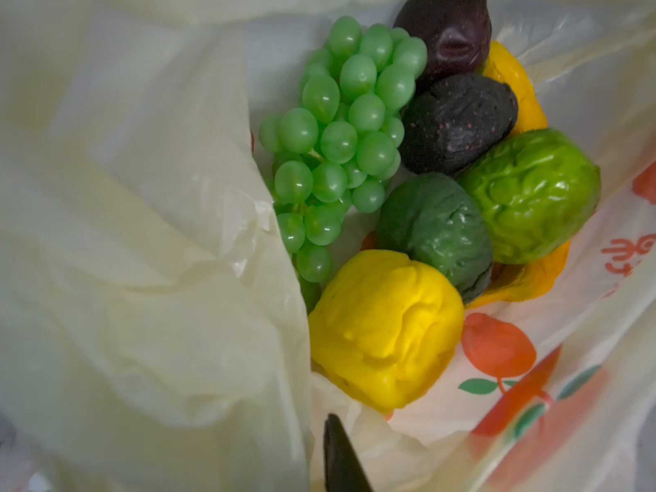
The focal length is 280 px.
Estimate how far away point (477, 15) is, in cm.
14.3
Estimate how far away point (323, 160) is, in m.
0.130
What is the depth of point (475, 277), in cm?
13.2
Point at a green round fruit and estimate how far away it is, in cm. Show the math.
Pixel: (533, 183)
Endpoints: (510, 137), (561, 244)
Span in pixels = √((561 - 510)² + (244 - 137)²) = 119 px
Physical span ≈ 5.7 cm
Depth = focal length × physical span / span in pixels = 280 × 5.7 / 119 = 13.4 cm
